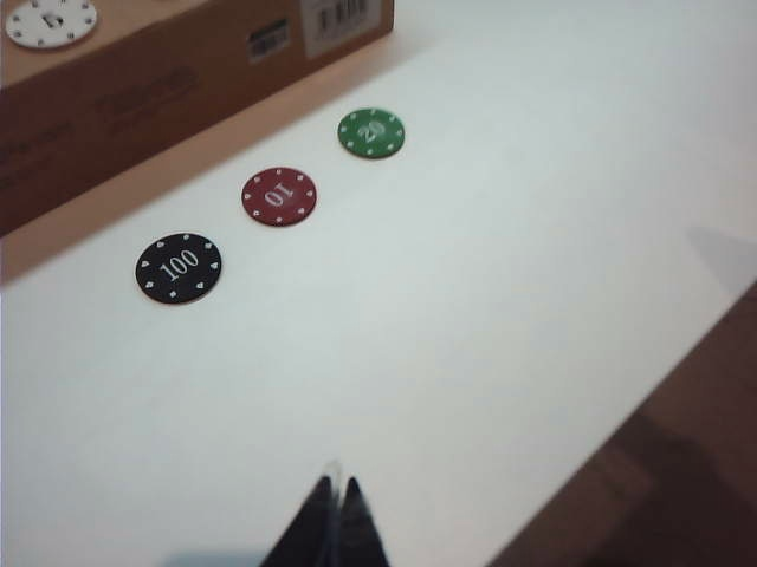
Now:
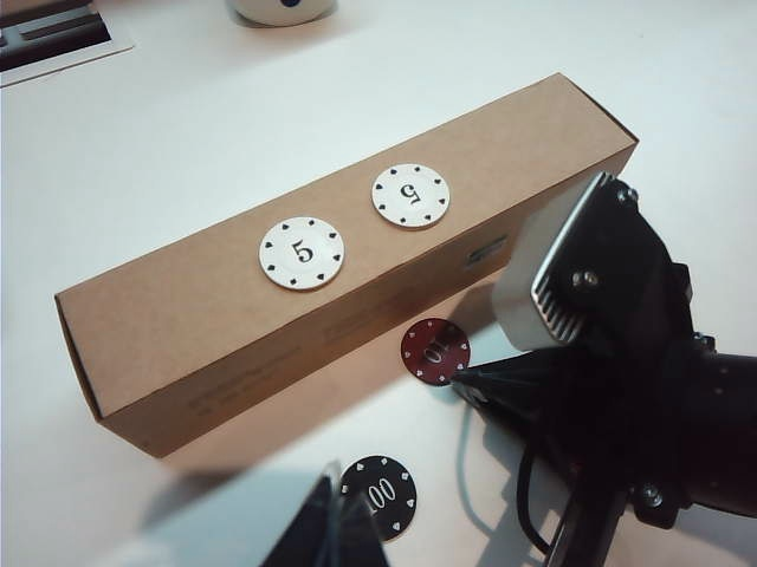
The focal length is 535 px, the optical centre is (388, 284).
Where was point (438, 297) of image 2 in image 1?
[234, 98]
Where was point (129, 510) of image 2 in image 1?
out of view
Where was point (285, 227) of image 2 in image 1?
[35, 6]
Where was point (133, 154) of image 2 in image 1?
out of view
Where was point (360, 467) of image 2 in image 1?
[160, 244]
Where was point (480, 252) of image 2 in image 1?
[260, 37]
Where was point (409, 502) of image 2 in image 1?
[213, 266]
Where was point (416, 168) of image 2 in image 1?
out of view
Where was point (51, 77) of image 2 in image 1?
out of view
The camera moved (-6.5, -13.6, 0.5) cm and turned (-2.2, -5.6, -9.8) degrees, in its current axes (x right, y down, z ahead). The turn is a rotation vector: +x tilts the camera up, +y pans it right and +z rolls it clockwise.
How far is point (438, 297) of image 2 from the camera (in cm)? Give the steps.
In image 1: (234, 98)
Lens distortion: small
Corrected for the turn = (234, 98) rotated by (2.2, 5.6, 9.8) degrees = (322, 60)
Parallax in y = 60 - 297 = -237 px
Pixels from centre = 60 - 284 = -224 px
Depth = (focal length * move down - pixels from centre * move ahead) / parallax = (535 * (-13.6) - (-224) * 0.5) / (-237) = (-7276 - (-112)) / (-237) = -7164 / (-237) = 30.2 cm
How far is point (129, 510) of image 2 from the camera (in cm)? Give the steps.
In image 1: out of view, so can't triangulate
Estimated depth ~ 25.3 cm
